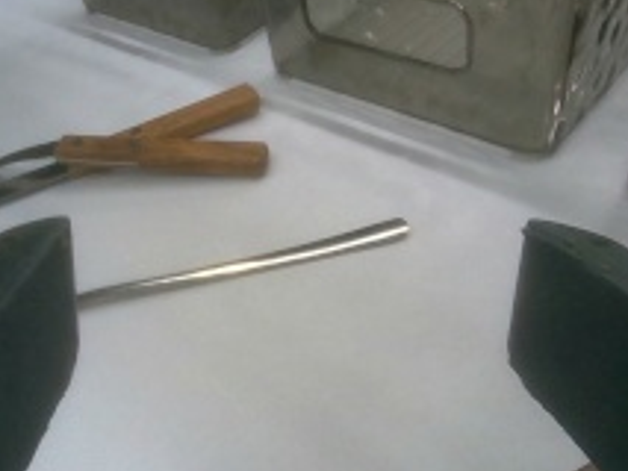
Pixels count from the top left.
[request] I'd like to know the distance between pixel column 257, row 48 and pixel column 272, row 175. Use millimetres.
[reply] 115
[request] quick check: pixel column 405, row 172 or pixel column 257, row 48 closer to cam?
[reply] pixel column 405, row 172
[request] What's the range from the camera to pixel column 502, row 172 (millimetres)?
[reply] 265
